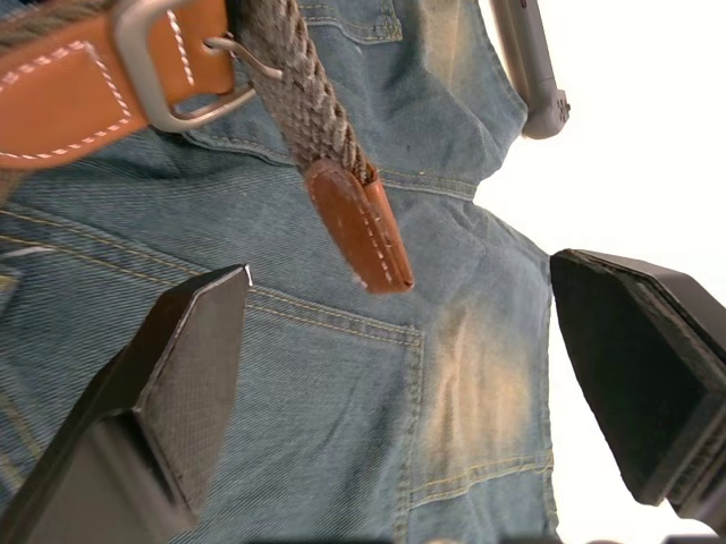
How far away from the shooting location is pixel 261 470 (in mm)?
172

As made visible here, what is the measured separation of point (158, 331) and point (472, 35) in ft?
1.109

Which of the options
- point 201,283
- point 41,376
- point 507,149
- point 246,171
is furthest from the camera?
point 507,149

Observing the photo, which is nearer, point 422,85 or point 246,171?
point 246,171

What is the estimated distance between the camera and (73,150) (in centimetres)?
9.0

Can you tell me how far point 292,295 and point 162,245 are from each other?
0.058m

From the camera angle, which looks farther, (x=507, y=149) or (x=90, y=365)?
(x=507, y=149)

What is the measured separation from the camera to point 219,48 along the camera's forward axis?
0.094 m

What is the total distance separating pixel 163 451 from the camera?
6.3cm

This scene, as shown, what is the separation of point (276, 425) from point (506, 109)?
293mm

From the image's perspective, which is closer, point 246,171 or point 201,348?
point 201,348

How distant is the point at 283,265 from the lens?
187mm

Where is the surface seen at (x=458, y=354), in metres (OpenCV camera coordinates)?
(0.061, 0.054, 0.284)

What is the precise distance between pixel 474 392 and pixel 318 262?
158mm

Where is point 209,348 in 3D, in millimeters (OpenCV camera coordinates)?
(-27, 14, 79)

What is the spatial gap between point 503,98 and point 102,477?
36.1cm

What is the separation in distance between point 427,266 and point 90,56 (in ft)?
0.686

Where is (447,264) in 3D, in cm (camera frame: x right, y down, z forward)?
(5.3, -0.3, 28.1)

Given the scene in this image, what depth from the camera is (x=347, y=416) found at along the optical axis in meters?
0.206

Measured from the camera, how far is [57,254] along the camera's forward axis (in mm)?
127

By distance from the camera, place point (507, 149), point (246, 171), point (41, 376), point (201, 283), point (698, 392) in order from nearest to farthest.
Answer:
point (698, 392)
point (201, 283)
point (41, 376)
point (246, 171)
point (507, 149)

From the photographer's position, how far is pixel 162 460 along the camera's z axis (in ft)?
0.206

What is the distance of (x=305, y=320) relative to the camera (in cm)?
19.5
